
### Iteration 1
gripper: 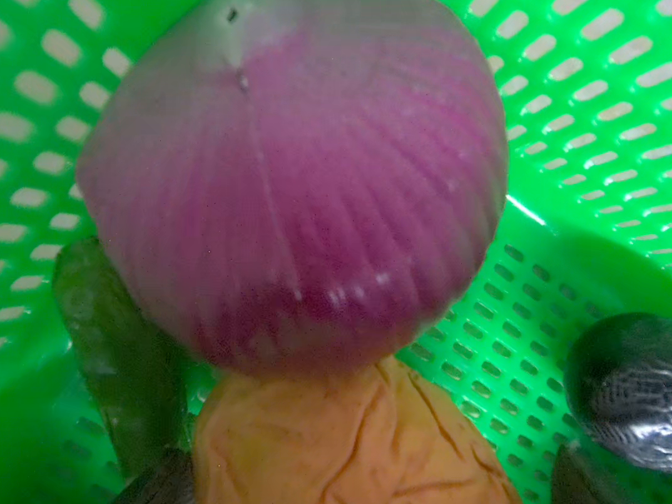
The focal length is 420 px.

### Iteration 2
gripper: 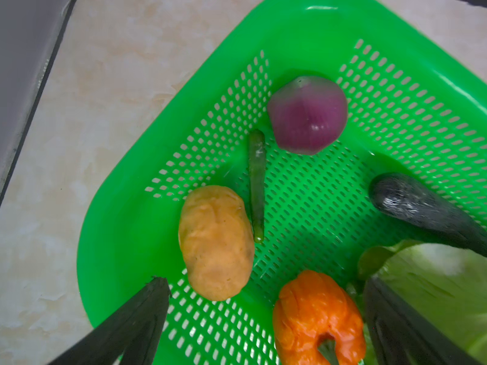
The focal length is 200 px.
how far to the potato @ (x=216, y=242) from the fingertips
Around 7.1 cm.


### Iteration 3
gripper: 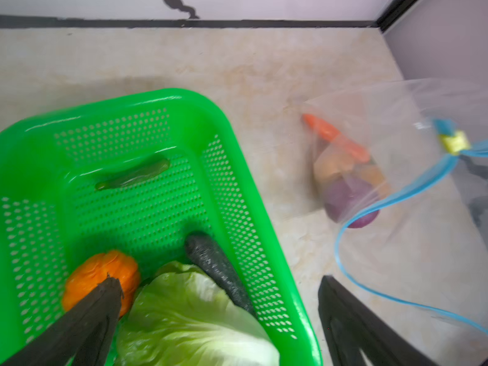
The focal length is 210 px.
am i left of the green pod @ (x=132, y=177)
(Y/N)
N.

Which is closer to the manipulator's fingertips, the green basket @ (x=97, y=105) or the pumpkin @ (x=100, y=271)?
The pumpkin.

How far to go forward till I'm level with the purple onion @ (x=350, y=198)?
Around 19.0 cm.


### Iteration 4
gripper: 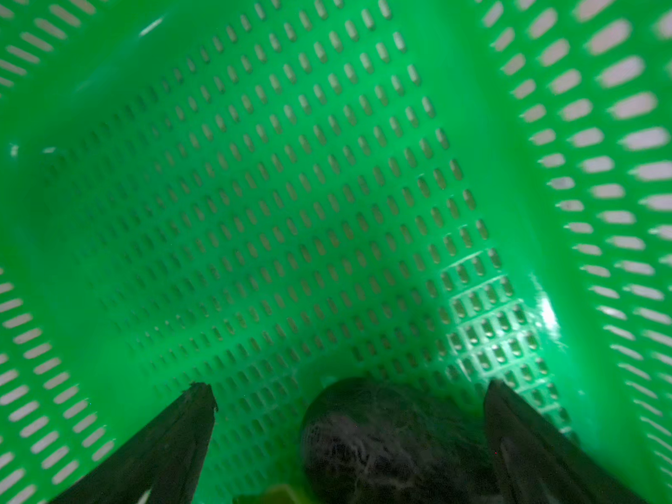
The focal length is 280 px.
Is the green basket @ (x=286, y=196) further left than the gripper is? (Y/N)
Y.

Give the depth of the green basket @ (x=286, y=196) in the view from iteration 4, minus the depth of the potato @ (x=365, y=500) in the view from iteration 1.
4.4 cm.

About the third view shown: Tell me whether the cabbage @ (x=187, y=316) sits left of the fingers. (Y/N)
Y.

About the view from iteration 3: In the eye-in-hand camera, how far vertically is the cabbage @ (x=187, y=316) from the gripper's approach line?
Down by 13.9 cm.

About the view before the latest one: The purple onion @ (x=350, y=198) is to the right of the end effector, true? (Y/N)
Y.

